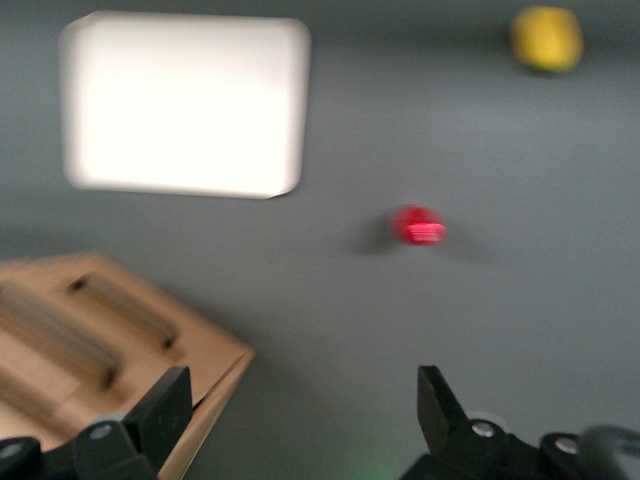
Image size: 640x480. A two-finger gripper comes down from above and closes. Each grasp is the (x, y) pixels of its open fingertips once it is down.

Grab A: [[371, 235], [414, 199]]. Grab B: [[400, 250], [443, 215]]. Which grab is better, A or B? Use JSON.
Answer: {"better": "B", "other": "misses"}

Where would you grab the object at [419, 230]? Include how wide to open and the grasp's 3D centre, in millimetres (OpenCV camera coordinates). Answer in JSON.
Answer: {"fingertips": [[404, 247], [430, 210]], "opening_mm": 63, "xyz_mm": [129, -16, 536]}

